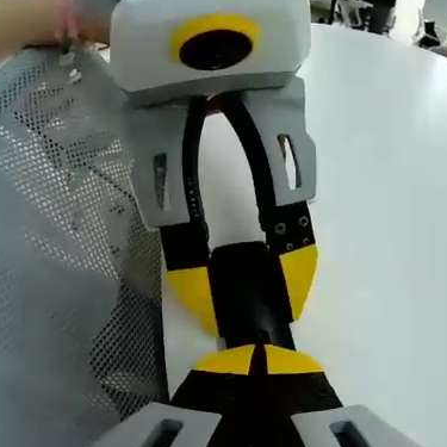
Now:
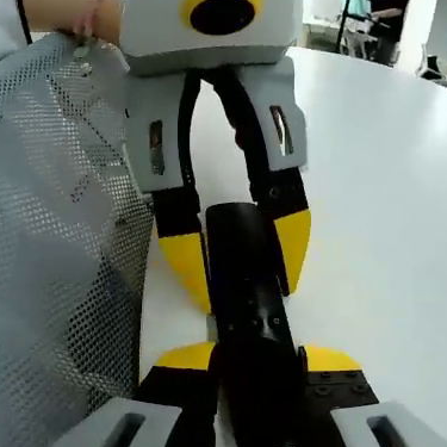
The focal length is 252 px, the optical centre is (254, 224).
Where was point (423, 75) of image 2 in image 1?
[421, 42]
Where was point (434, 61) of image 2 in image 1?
[432, 26]
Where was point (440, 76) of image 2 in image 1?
[438, 42]
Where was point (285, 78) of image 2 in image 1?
[294, 102]
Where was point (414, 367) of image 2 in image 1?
[412, 372]
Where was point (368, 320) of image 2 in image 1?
[372, 331]
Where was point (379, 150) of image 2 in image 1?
[383, 142]
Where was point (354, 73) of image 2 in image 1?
[351, 47]
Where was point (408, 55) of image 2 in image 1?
[404, 20]
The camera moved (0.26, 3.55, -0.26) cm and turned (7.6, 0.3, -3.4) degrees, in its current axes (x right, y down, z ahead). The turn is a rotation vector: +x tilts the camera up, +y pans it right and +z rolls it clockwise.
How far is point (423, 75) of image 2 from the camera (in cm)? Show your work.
Same point in image 1: (421, 42)
Lens distortion: too large to triangulate
Depth by eye ~ 210.5 cm
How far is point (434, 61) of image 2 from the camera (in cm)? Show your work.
Same point in image 1: (432, 26)
Lens distortion: too large to triangulate
Depth by eye ~ 199.5 cm
